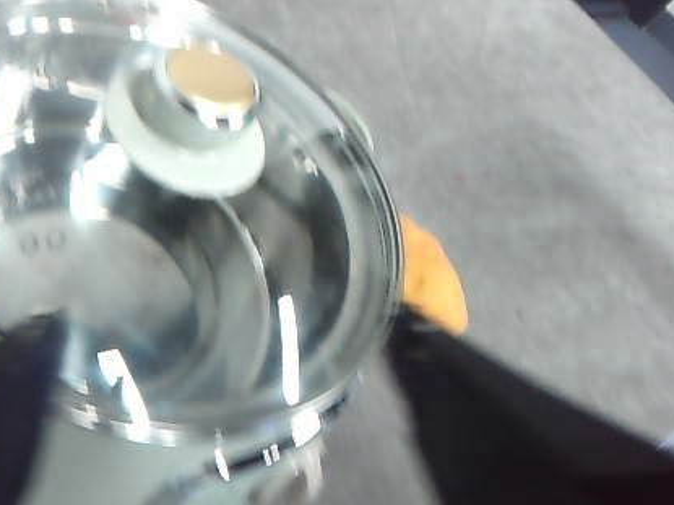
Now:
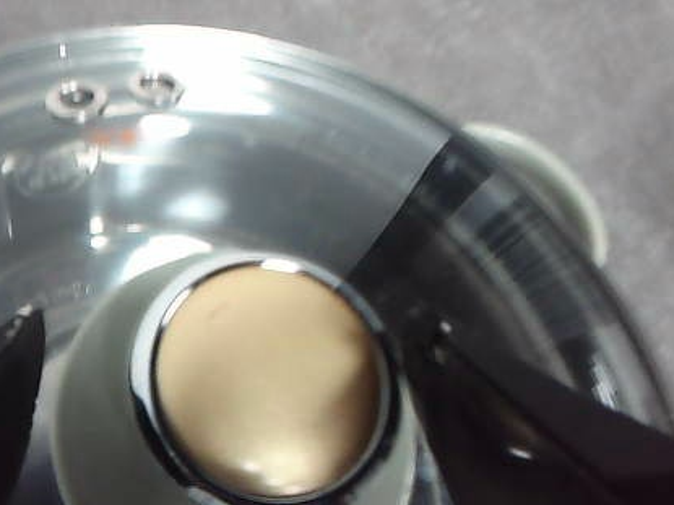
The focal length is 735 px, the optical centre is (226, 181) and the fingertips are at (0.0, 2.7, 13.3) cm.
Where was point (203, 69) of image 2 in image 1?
[170, 12]
